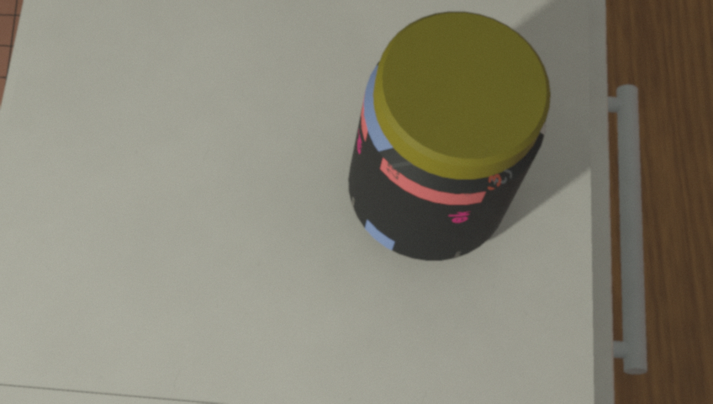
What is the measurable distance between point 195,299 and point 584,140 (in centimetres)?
18.7

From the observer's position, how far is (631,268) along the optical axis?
22.96 inches

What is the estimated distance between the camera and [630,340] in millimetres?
569

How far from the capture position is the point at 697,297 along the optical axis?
162.7cm

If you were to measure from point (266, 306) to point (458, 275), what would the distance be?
3.23 inches

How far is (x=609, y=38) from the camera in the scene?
1783mm

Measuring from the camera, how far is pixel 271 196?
0.504 meters

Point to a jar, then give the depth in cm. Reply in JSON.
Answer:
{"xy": [446, 134], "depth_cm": 41.6}

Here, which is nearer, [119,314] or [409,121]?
[409,121]

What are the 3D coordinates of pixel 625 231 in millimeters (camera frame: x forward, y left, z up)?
(593, -135, -15)

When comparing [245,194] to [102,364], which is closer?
[102,364]

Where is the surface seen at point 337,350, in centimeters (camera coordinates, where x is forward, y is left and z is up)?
(48.0, 0.8, -6.0)

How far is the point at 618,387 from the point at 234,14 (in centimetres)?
115.3

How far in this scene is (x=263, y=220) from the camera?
49.9 centimetres

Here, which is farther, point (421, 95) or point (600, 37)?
point (600, 37)

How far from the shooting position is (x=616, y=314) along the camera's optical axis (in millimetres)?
1607

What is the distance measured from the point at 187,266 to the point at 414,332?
3.87 inches

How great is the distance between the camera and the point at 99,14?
1.745ft
